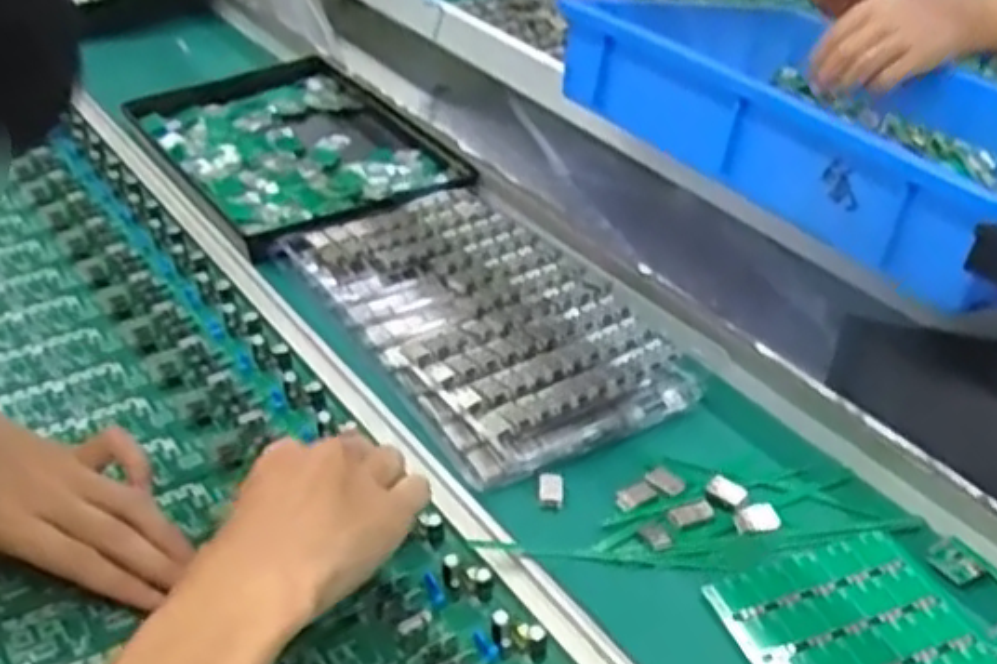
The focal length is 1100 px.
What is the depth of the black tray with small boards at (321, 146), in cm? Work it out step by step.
Edges: (126, 109), (473, 180)
Real size ≈ 30.2 cm
Size in the image = sqrt((473 - 126)^2 + (180 - 109)^2) = 354 px
Depth = focal length * real size / size in the image = 1100 * 30.2 / 354 = 93.8 cm
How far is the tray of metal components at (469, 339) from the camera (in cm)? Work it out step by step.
Edges: (287, 247), (699, 397)
Real size ≈ 29.0 cm
Size in the image = sqrt((699 - 287)^2 + (397 - 247)^2) = 438 px
Depth = focal length * real size / size in the image = 1100 * 29.0 / 438 = 72.8 cm
